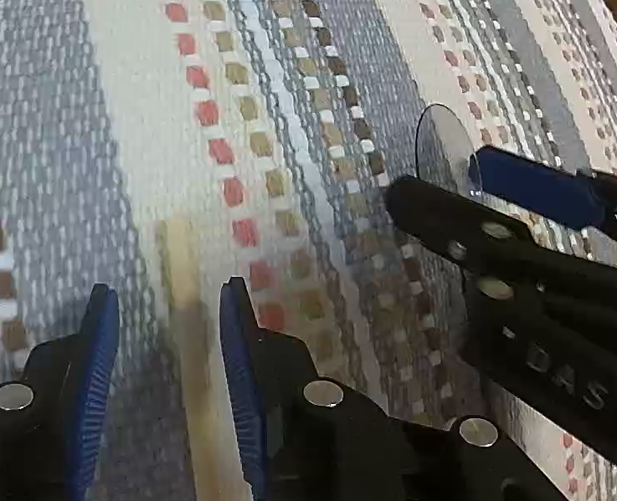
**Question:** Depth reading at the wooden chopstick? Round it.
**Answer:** About 5 inches from the camera.

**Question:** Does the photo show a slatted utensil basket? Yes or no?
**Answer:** no

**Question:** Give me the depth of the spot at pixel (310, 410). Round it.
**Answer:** The depth is 3 inches.

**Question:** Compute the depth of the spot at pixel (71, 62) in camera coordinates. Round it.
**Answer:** Estimated at 5 inches.

